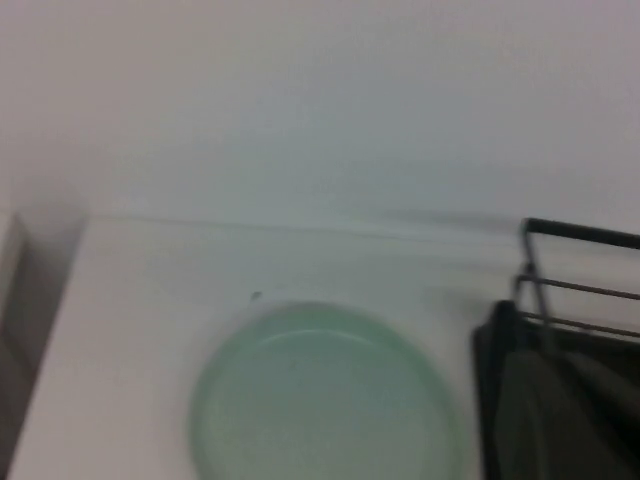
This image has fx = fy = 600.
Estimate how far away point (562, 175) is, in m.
0.533
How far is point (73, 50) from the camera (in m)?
0.441
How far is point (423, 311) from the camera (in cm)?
52.1
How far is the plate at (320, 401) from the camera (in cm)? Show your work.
Actual size: about 19.2 cm
Edge pixels: (194, 392), (448, 392)
Size in pixels = 448 - 194 = 254 px
Depth = focal length * actual size / size in pixels = 600 * 19.2 / 254 = 45.4 cm
